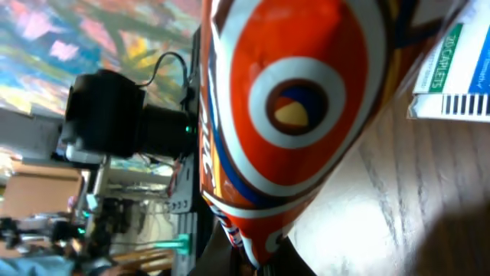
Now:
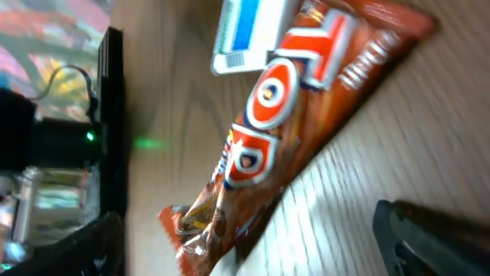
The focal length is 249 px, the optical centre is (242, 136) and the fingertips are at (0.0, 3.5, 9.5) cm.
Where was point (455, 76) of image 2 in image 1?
out of view
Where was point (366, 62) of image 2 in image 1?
out of view
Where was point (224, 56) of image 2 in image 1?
[441, 96]
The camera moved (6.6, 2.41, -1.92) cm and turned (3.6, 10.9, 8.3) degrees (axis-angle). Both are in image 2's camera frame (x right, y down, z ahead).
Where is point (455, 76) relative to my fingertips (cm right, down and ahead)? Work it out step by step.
In image 1: out of view, so can't triangulate
Estimated depth ≈ 8.5 cm
Right of the camera = (x - centre x) · depth / focal length = (455 - 242) · 8.5 / 249 = 7.3 cm
Down from the camera = (y - centre y) · depth / focal length = (76 - 136) · 8.5 / 249 = -2.0 cm
Offset = (right, down, depth) - fingertips = (7.3, -2.0, 8.5) - (0.0, 3.5, 9.5) = (7.3, -5.5, -1.0) cm
Between the fingers? no
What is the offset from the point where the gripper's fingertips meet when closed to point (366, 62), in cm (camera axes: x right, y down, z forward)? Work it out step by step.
In image 1: out of view, so can't triangulate
Estimated depth ≈ 9.7 cm
Right of the camera = (x - centre x) · depth / focal length = (366 - 242) · 9.7 / 249 = 4.8 cm
Down from the camera = (y - centre y) · depth / focal length = (62 - 136) · 9.7 / 249 = -2.9 cm
Offset = (right, down, depth) - fingertips = (4.8, -2.9, 9.7) - (0.0, 3.5, 9.5) = (4.8, -6.4, 0.2) cm
Between the fingers? no
